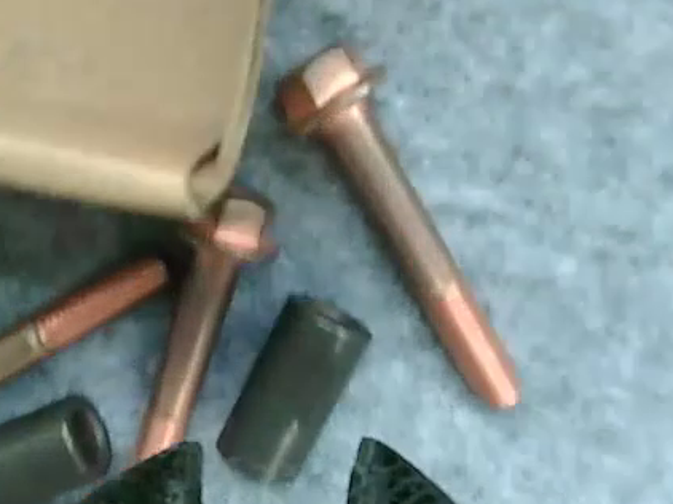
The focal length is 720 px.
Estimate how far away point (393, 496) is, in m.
0.110
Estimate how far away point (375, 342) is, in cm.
14.4
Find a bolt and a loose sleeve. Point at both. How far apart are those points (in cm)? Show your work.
Bolt: at (200, 329), depth ≈ 13.5 cm
Loose sleeve: at (294, 386), depth ≈ 13.7 cm
Offset across the image ≈ 2.1 cm
Depth offset = 13.7 − 13.5 = 0.2 cm
Distance = √(offset across the image² + depth offset²) = √(2.1² + 0.2²) = 2.1 cm
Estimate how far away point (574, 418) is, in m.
0.147
